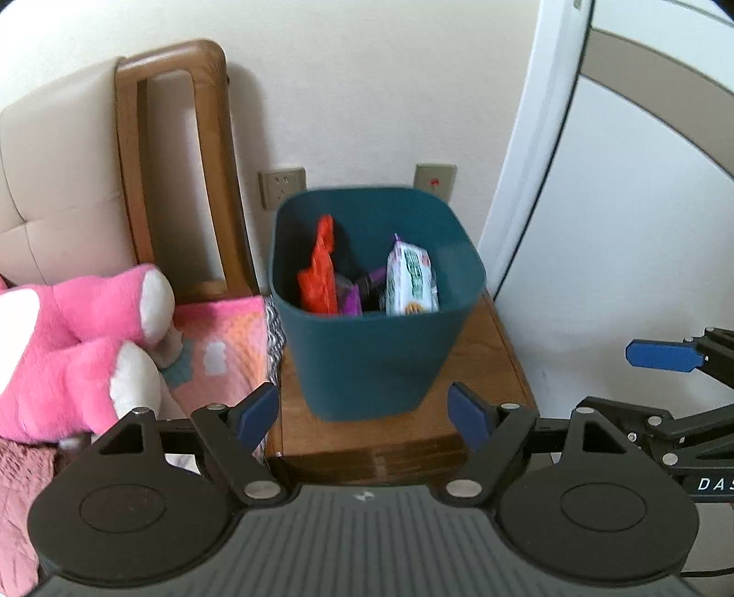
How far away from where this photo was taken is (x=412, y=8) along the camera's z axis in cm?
38.2

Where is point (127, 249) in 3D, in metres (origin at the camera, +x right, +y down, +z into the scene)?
(-0.400, -0.089, 0.474)

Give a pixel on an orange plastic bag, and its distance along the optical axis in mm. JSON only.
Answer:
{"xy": [319, 276], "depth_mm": 406}

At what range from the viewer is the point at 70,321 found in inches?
14.96

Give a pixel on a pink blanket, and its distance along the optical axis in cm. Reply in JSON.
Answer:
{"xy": [220, 349], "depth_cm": 56.7}

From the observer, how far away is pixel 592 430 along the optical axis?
7.7 cm

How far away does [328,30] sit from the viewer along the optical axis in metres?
0.395

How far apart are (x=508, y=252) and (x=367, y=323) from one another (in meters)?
0.574

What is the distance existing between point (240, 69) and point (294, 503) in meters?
0.558

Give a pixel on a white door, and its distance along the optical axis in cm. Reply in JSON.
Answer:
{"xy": [620, 230], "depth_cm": 40.8}

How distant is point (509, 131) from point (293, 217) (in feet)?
1.524

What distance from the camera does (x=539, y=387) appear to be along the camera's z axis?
65.9 cm

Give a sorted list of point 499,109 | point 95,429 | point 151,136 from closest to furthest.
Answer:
point 95,429 < point 151,136 < point 499,109

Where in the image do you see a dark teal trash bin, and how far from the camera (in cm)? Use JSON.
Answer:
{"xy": [367, 363], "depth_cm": 34.9}

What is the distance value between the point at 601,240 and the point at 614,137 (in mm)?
168

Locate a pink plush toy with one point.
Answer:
(78, 340)

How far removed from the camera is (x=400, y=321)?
11.64 inches

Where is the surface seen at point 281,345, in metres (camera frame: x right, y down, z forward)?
(-0.149, 0.076, 0.599)

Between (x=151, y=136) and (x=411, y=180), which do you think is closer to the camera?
(x=151, y=136)

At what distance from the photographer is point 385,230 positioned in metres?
0.489

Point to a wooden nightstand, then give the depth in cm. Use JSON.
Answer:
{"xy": [486, 368], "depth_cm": 60.2}

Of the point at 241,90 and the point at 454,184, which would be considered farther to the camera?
the point at 454,184

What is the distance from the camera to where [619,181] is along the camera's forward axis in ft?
1.272
